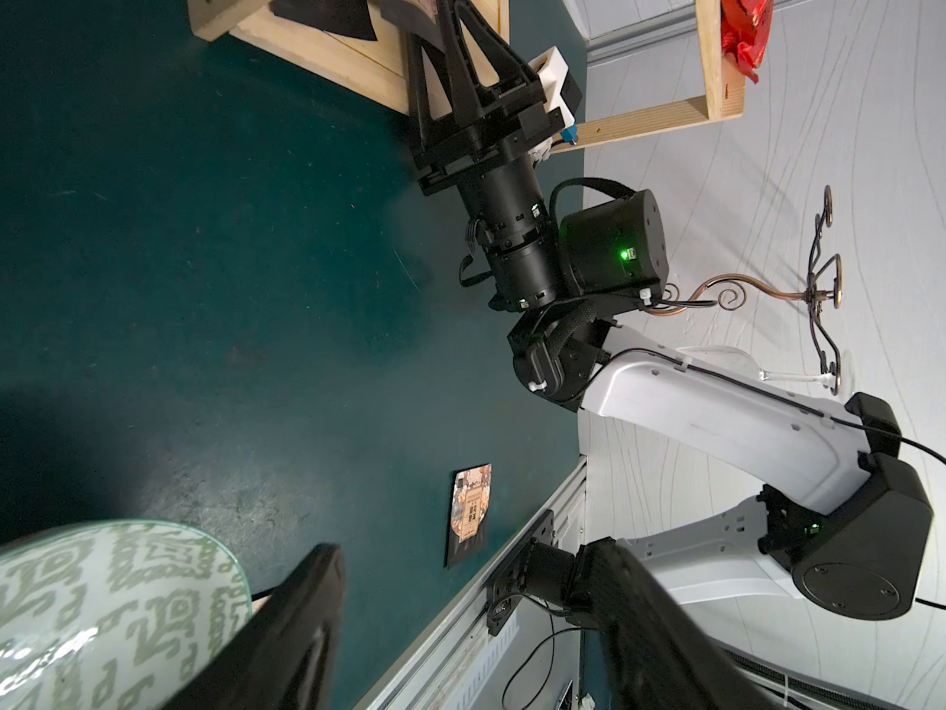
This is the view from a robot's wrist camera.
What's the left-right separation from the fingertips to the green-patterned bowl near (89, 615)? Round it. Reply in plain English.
Compared with the fingertips, the green-patterned bowl near (89, 615) sits off to the side by 16 cm left.
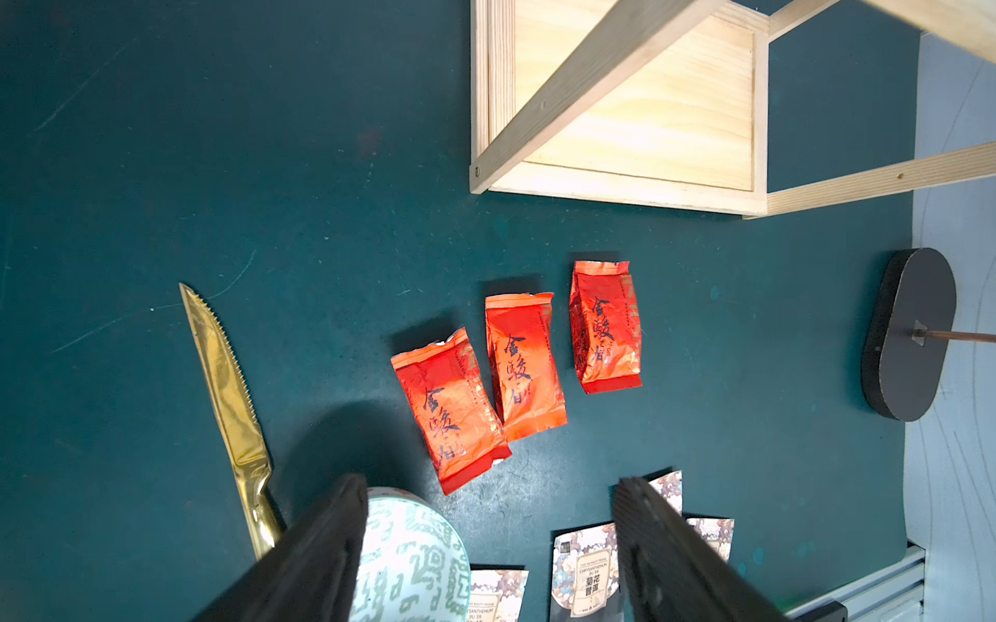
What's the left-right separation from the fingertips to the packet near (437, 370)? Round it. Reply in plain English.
Compared with the fingertips, the packet near (437, 370) sits off to the side by 4 cm left.
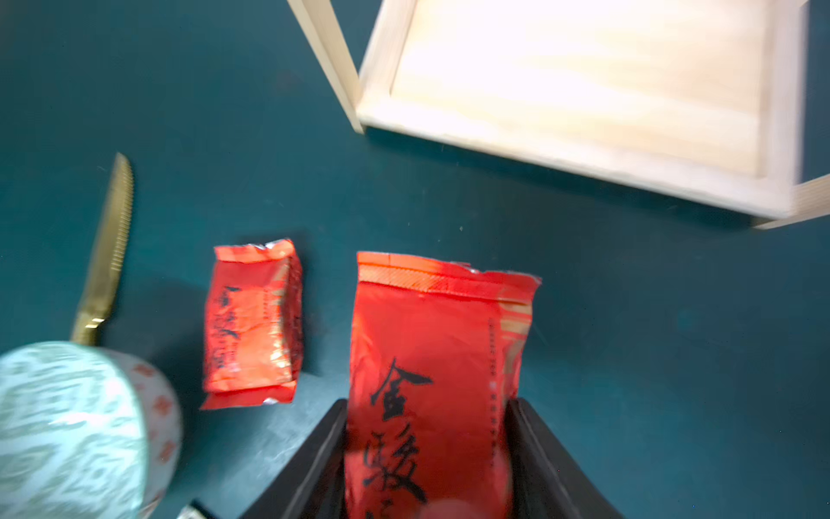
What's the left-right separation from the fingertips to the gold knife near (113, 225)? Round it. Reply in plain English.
Compared with the fingertips, the gold knife near (113, 225) sits off to the side by 25 cm left.
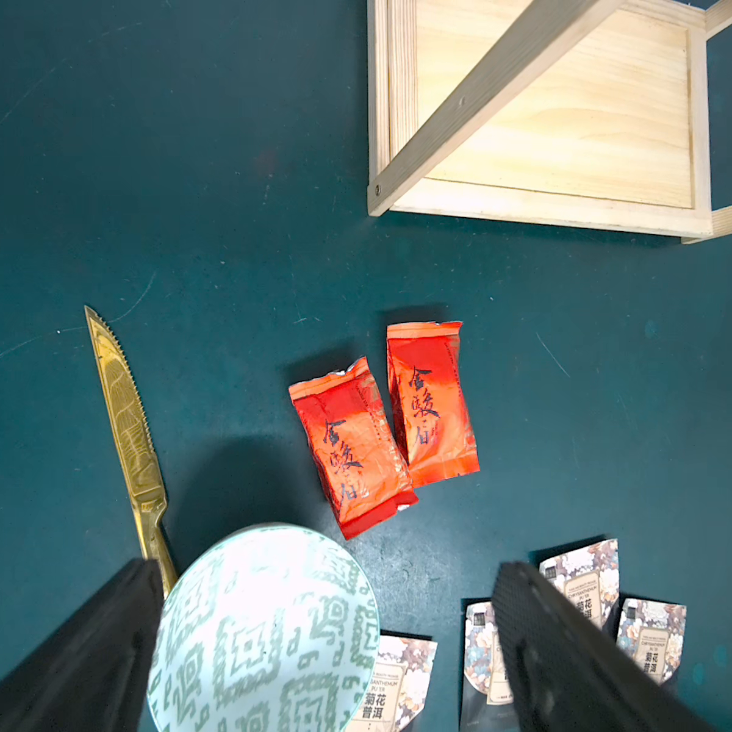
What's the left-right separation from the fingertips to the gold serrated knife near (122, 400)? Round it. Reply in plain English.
Compared with the fingertips, the gold serrated knife near (122, 400) sits off to the side by 12 cm left.
